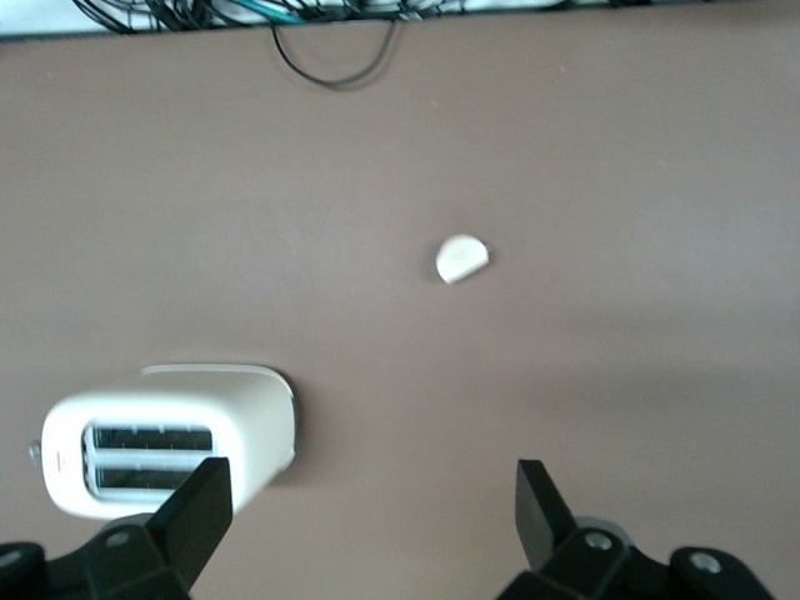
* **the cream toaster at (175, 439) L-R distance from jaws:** Left 22.8 centimeters
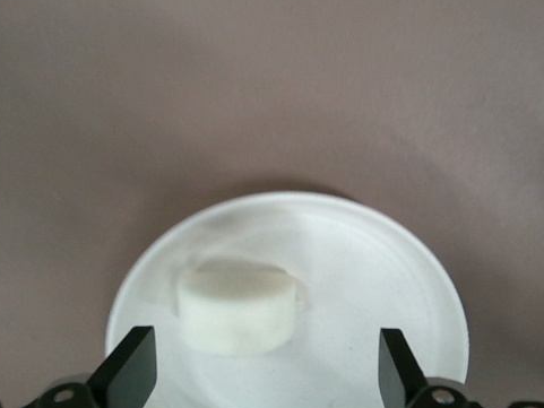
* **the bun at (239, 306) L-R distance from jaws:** Left 1.9 centimeters
